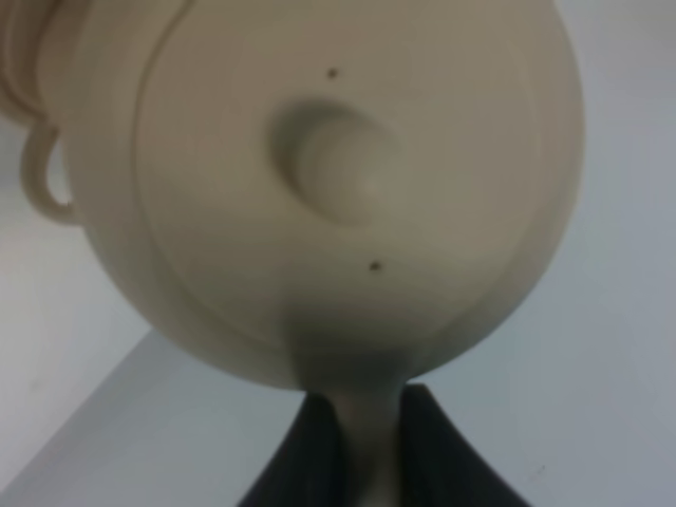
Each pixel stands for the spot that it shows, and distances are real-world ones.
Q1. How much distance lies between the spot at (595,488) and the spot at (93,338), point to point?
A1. Approximately 27.6cm

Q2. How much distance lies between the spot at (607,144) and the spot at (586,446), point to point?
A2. Approximately 16.3cm

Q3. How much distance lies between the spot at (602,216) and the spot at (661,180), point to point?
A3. Approximately 3.4cm

